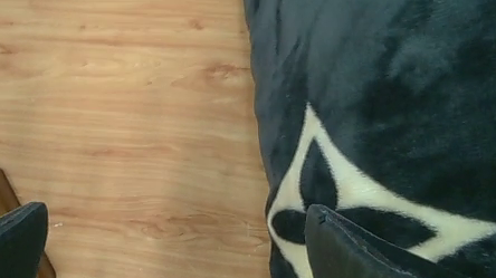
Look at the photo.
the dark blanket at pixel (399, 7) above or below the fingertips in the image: above
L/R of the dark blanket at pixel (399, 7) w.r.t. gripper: right
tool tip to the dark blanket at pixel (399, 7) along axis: 127 mm
